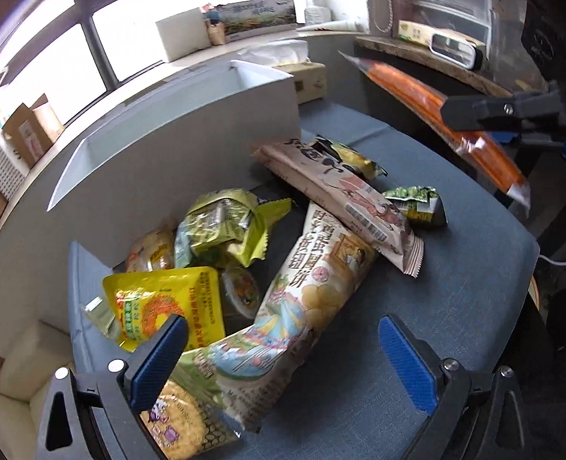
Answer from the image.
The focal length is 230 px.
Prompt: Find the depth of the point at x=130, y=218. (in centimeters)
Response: 21.0 centimeters

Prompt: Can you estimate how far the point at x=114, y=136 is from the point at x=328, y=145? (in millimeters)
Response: 343 millimeters

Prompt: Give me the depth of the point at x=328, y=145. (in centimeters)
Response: 24.6 centimeters

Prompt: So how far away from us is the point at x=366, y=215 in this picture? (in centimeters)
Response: 16.5 centimeters

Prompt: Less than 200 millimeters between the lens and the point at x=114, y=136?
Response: no

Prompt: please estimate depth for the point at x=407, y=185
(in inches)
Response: 9.7 inches

